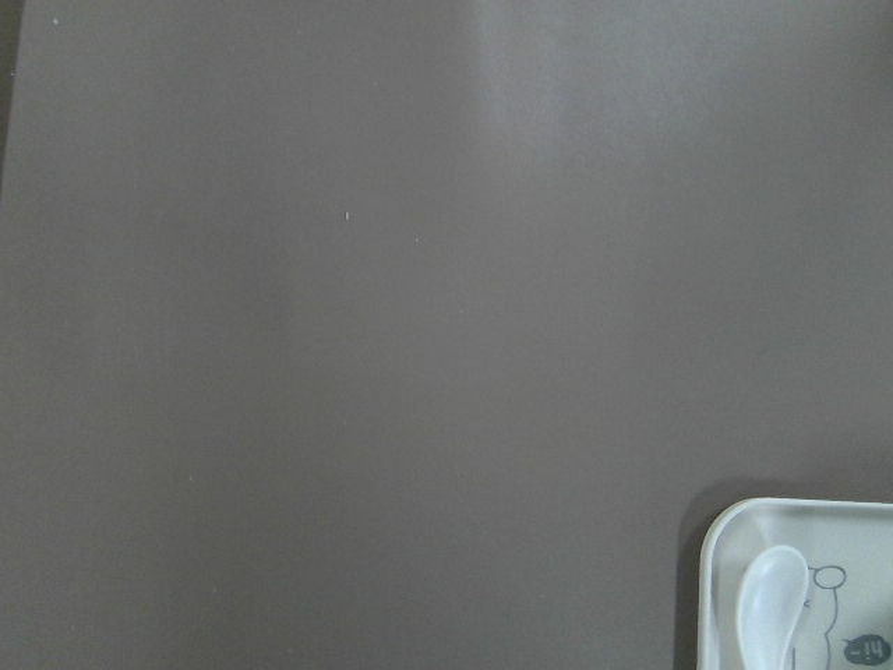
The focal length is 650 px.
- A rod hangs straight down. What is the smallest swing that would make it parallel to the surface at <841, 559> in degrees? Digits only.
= 89
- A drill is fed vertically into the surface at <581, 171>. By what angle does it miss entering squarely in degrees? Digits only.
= 0
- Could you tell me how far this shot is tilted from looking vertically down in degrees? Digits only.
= 11
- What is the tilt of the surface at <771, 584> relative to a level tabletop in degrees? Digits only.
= 18
